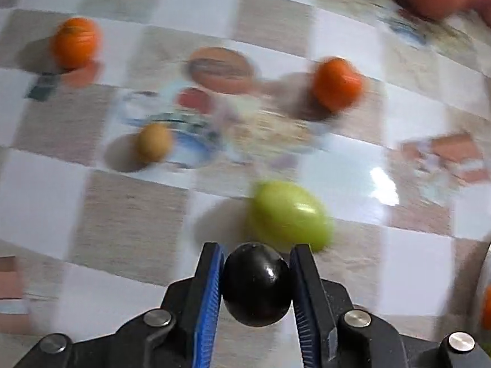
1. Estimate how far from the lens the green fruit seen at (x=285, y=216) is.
18.2 centimeters.
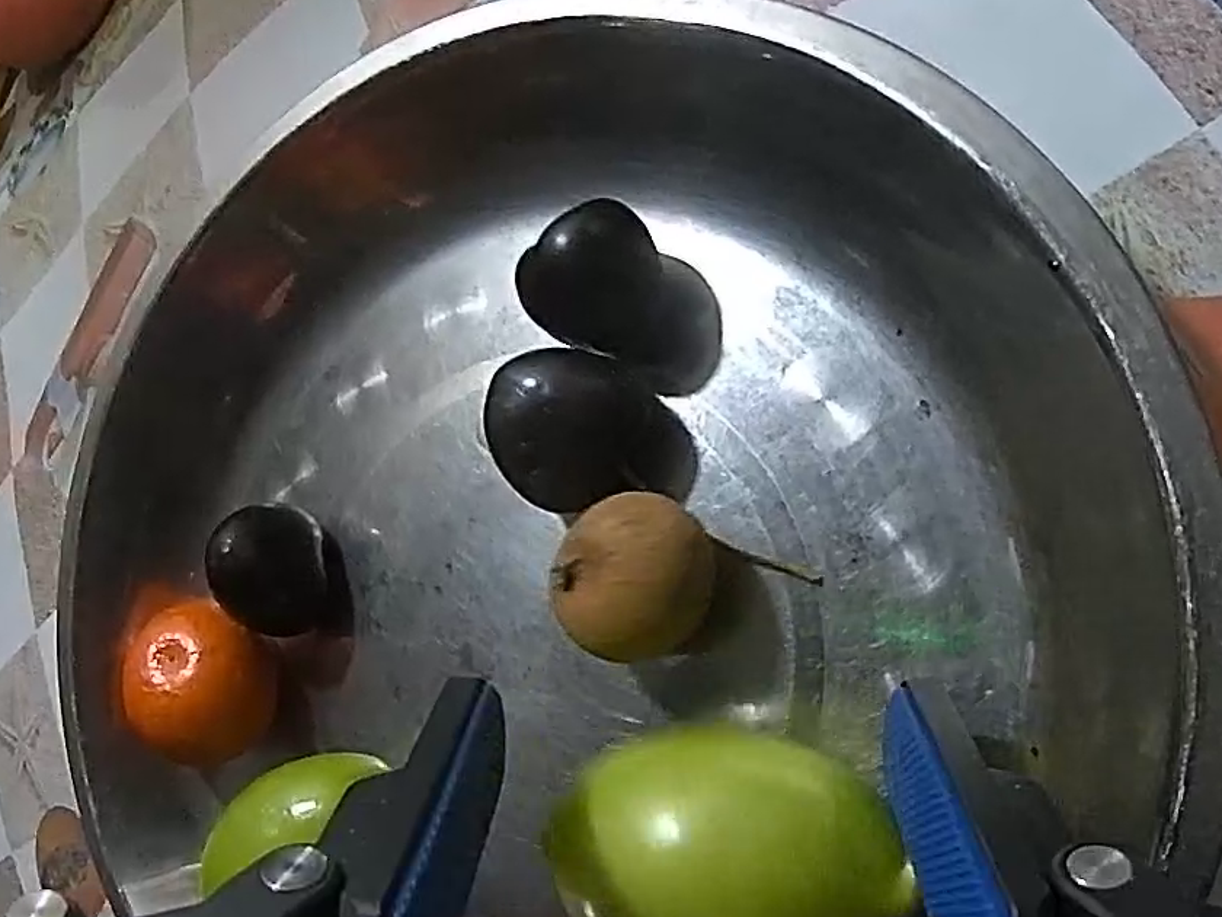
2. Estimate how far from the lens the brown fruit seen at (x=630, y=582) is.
13.1 centimeters.
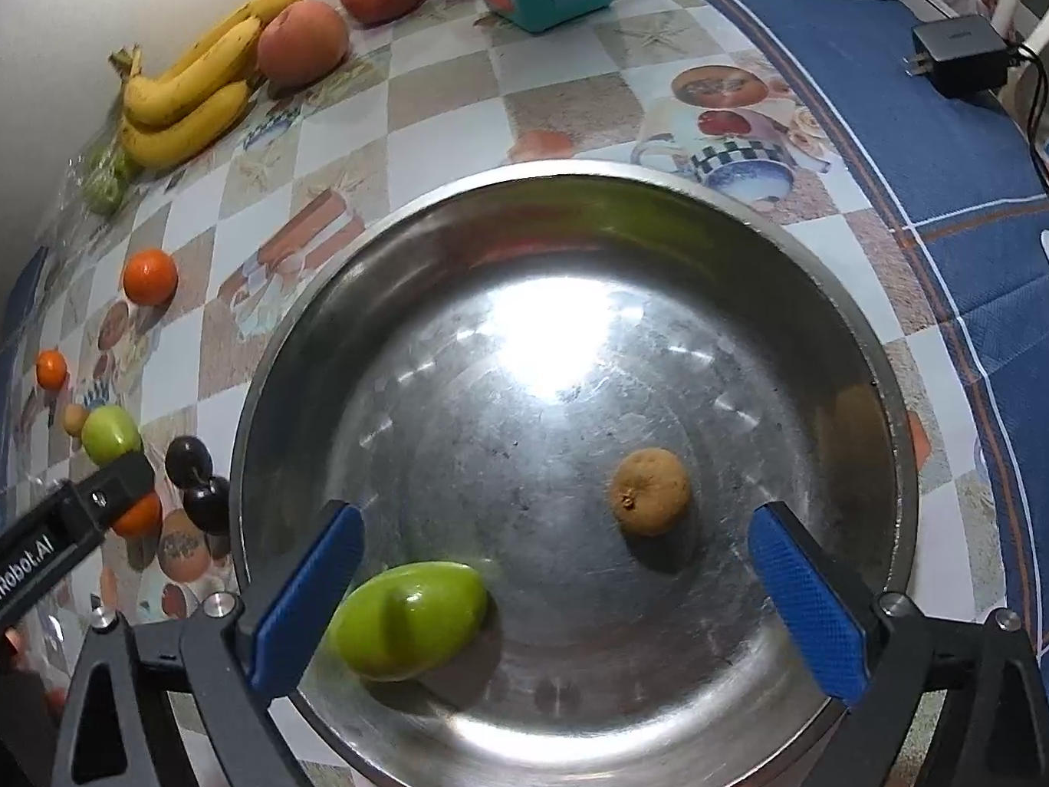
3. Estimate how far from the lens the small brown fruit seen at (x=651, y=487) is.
13.1 centimeters.
